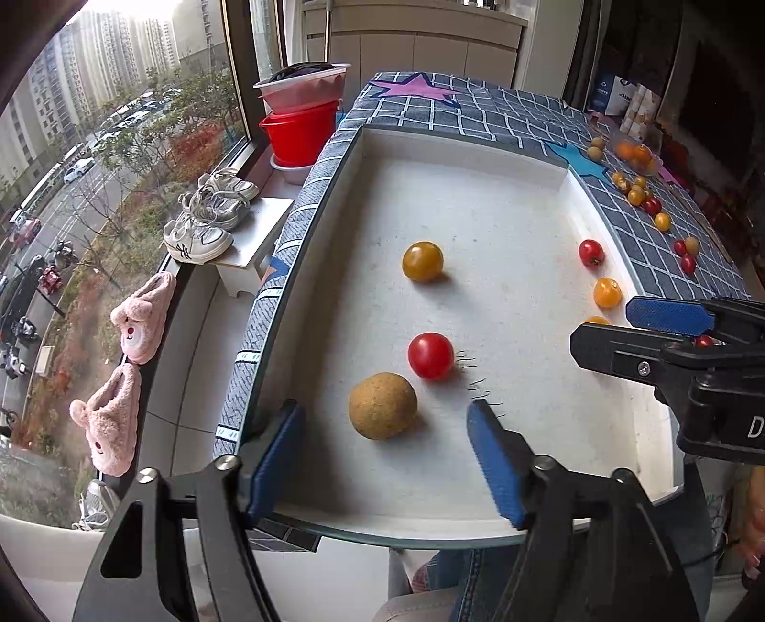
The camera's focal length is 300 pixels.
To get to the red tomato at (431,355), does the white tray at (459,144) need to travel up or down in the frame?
Down.
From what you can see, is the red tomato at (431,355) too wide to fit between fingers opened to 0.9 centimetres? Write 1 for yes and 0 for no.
1
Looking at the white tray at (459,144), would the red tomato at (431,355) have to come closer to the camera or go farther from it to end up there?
Farther.
